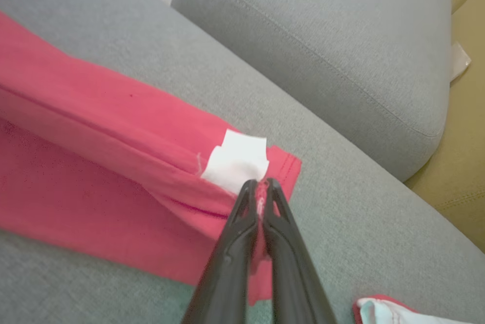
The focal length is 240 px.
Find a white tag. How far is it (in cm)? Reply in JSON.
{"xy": [460, 56], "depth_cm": 60.4}
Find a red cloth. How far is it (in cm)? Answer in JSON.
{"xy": [84, 199], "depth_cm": 12.8}
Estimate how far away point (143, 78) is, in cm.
19.0
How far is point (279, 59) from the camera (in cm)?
39.6
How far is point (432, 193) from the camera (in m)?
0.41
